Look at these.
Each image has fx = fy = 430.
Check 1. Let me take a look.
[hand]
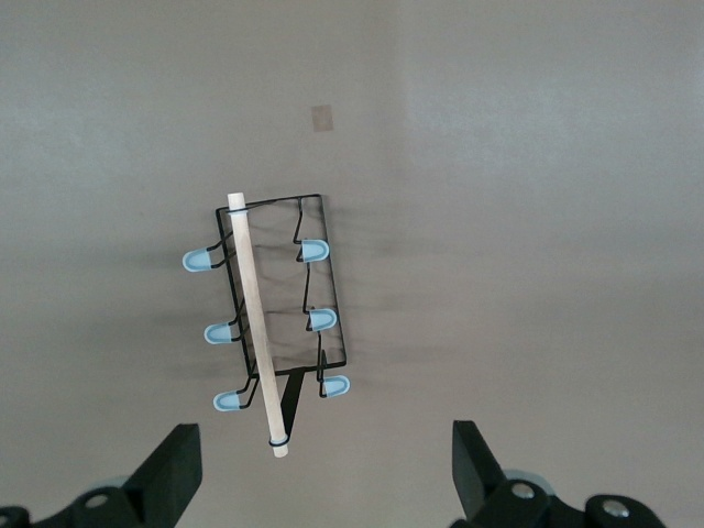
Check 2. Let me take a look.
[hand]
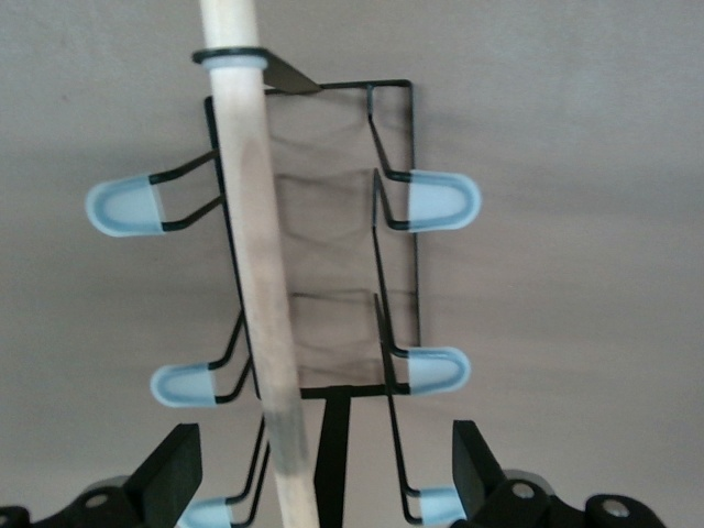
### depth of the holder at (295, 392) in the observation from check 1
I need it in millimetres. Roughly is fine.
505 mm

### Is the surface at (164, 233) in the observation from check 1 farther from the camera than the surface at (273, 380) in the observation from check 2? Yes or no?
yes

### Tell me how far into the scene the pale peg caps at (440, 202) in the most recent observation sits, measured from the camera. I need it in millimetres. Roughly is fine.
144 mm

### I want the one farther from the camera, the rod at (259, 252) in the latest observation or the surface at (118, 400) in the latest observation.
the surface at (118, 400) in the latest observation

